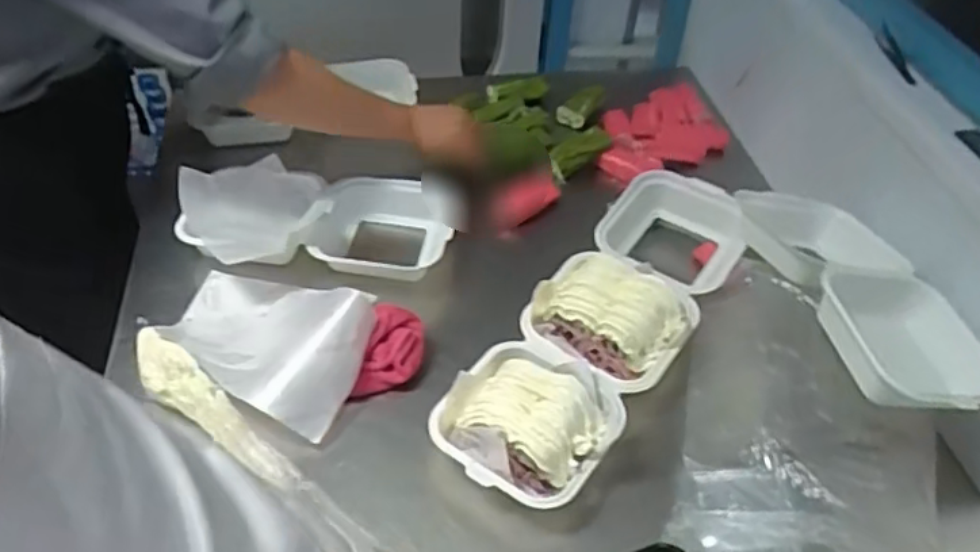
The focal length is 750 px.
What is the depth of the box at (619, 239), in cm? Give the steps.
Endpoints: (726, 190), (606, 379)
Real span ≈ 23.3 cm
Span in the image = √((726 − 606)² + (379 − 190)²) = 224 px
Depth = focal length × real span / span in the image = 750 × 23.3 / 224 = 78.0 cm
